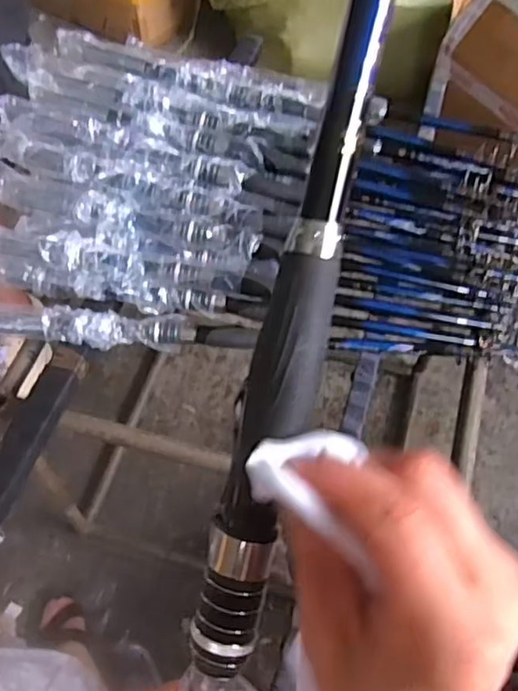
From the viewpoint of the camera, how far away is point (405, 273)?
2.400ft

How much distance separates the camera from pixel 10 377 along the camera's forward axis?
70.5 cm

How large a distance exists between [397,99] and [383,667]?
168.2cm

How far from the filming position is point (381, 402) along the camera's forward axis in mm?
1247

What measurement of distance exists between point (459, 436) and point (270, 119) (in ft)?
1.529

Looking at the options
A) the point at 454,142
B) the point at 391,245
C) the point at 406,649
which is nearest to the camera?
the point at 406,649

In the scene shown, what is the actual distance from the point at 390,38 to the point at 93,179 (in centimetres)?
109.1

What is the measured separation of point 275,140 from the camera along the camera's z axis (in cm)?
80.0

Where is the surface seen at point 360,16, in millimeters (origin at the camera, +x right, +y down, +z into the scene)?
(31, -103, 206)

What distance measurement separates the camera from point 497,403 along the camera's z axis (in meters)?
1.234

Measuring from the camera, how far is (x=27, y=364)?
28.56 inches

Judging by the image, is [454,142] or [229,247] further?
[454,142]

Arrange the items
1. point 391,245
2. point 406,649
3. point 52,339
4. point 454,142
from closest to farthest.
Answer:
1. point 406,649
2. point 52,339
3. point 391,245
4. point 454,142

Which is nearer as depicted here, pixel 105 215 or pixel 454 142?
pixel 105 215

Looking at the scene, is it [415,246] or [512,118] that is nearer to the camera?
[415,246]

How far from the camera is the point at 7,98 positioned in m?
0.788

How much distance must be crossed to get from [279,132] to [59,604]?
31.71 inches

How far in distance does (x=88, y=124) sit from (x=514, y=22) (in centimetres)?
100.7

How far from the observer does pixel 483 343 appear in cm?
70.5

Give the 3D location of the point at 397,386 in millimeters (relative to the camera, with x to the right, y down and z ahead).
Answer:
(275, 86, 1260)

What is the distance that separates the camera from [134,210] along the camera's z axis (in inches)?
29.59

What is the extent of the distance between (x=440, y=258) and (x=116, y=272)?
0.377 metres

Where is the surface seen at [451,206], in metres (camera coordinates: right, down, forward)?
(0.225, -0.162, 0.768)
